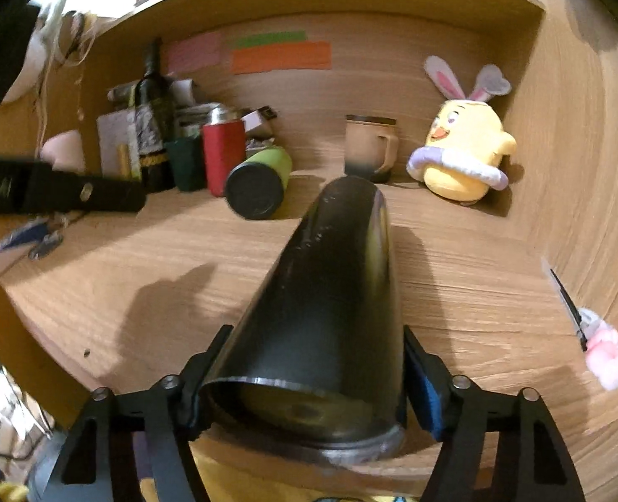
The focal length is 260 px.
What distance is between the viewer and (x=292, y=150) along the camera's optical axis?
1.670 ft

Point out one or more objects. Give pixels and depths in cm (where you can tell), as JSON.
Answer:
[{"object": "tall black cup", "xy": [331, 306], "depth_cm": 8.4}, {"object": "pen", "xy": [571, 310]}]

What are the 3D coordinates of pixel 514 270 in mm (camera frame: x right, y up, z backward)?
(208, -16, -201)

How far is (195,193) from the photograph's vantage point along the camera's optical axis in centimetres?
37.8

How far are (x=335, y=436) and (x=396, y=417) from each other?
1.33 inches

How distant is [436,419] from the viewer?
0.059 m

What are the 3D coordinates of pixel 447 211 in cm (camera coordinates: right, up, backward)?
(19.6, 5.8, -32.9)

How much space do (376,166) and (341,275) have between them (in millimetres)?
354

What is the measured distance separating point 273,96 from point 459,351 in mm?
527

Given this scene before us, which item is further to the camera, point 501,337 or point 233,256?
point 233,256

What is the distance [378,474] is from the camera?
7.2 cm

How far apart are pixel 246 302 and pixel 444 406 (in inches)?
5.26

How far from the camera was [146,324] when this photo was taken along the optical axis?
14.0cm

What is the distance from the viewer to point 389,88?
408 millimetres

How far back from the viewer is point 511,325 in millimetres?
138

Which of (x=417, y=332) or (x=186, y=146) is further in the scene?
(x=186, y=146)

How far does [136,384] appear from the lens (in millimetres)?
101

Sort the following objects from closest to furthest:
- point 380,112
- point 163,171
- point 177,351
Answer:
point 177,351
point 163,171
point 380,112
